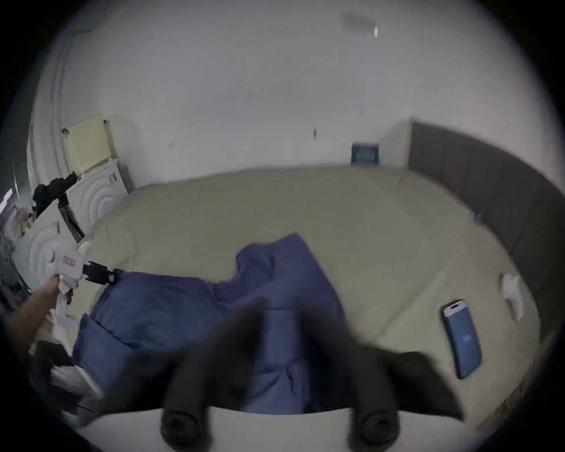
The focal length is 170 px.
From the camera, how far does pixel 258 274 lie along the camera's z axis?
31.2 cm

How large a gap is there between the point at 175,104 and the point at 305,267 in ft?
4.106

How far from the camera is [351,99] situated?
2.347 ft

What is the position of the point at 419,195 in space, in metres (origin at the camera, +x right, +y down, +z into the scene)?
(0.512, -0.116, 0.484)

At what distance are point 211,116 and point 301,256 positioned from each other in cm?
100.9

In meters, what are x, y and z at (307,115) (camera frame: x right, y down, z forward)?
(0.137, -0.627, 0.805)

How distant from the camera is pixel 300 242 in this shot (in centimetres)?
36.8

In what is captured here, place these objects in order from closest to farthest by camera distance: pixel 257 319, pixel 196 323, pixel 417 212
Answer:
pixel 257 319, pixel 196 323, pixel 417 212

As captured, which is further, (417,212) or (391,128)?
(391,128)

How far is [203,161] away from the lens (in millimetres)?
1006

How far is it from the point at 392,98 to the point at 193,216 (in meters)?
1.212

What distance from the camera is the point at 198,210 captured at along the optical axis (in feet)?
1.865

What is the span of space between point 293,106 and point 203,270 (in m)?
0.919

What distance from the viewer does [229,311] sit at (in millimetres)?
252

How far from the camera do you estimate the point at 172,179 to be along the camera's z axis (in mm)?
1096

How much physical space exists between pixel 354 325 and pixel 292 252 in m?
0.187

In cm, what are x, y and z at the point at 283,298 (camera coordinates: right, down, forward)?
(0.1, 12.0, 26.0)

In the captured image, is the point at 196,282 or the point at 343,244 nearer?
the point at 196,282

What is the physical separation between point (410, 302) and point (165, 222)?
739mm

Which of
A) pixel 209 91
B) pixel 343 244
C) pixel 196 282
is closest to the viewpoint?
pixel 196 282

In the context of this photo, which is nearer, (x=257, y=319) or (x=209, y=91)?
(x=257, y=319)

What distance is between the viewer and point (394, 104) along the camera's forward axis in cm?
67.8

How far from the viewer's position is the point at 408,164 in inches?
30.84
